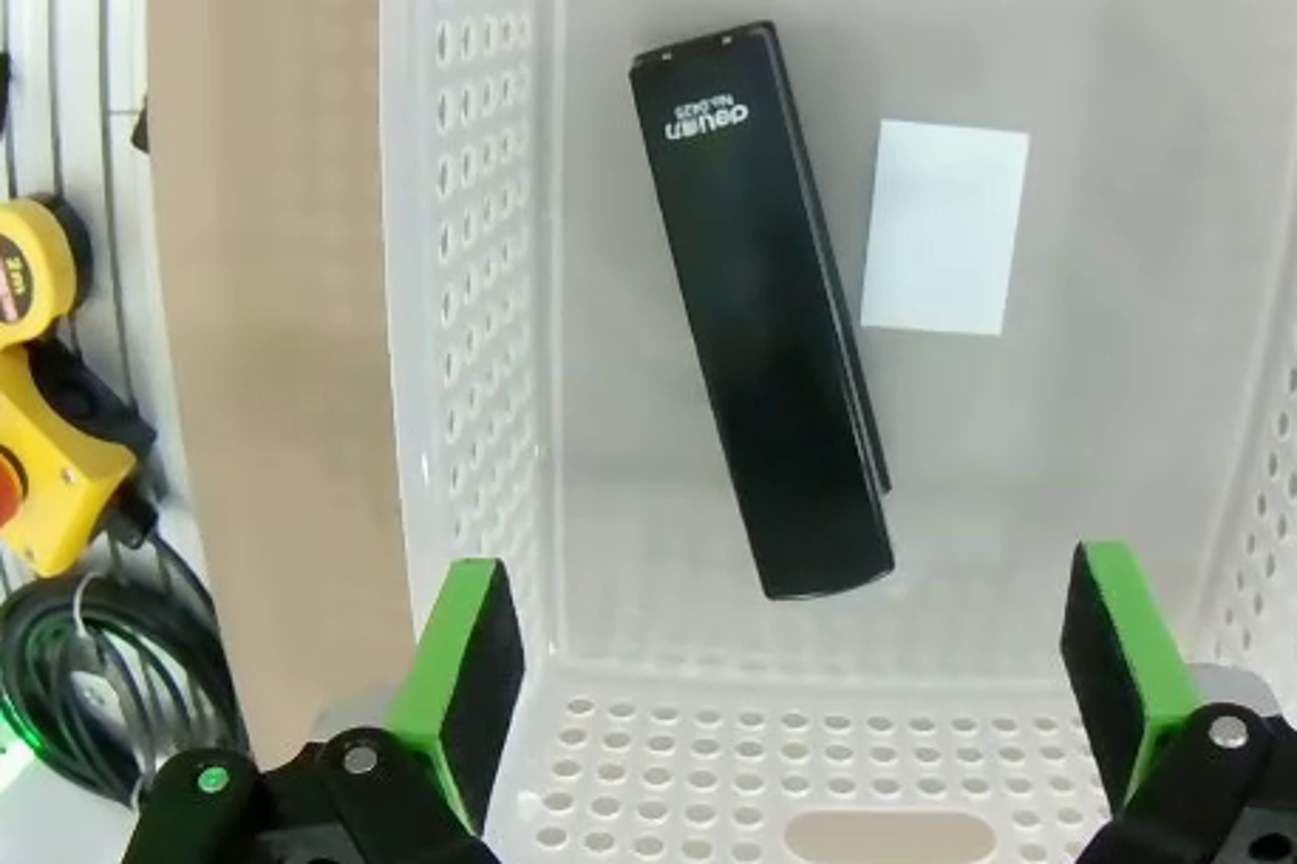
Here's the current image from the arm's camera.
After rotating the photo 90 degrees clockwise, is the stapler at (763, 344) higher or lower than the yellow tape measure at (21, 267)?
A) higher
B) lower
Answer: B) lower
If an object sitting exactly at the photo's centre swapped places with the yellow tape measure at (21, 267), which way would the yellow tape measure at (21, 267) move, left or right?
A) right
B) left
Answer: A) right
